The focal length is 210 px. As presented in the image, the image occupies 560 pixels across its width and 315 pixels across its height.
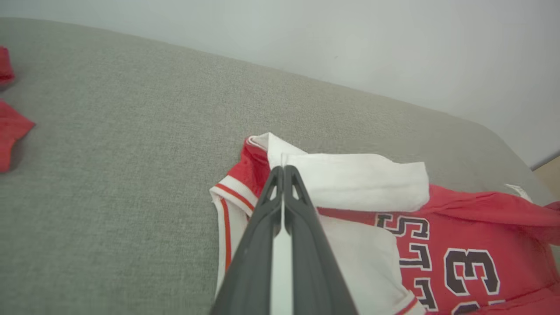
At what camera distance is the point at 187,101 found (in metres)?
0.229

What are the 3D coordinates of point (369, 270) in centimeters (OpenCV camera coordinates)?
(7.2, 8.5, 16.7)

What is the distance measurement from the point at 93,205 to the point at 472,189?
432 millimetres

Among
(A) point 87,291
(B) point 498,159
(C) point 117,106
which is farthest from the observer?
(B) point 498,159

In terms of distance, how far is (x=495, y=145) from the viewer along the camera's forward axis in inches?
17.32

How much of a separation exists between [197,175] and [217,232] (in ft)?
0.174

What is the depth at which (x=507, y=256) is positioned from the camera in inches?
9.04

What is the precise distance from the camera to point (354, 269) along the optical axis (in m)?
0.165

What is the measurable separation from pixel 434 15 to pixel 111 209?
0.665 m

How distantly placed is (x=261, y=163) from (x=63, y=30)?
342 millimetres

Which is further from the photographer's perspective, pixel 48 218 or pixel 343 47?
pixel 343 47

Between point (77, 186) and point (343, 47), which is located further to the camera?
point (343, 47)

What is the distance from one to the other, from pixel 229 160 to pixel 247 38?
0.375 meters

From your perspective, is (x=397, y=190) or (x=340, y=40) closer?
(x=397, y=190)

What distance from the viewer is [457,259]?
20.6 cm

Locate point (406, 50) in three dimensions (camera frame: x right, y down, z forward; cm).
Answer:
(30.9, -28.5, 50.3)

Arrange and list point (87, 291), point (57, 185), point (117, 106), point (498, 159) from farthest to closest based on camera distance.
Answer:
point (498, 159), point (117, 106), point (57, 185), point (87, 291)

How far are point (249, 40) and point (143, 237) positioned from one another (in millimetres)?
454

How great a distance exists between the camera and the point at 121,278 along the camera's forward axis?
12.7cm

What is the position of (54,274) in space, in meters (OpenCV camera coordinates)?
(-0.137, 0.066, 0.118)

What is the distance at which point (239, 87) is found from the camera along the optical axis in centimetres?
27.7

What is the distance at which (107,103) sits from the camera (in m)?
0.199

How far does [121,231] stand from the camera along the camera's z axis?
14.1 centimetres
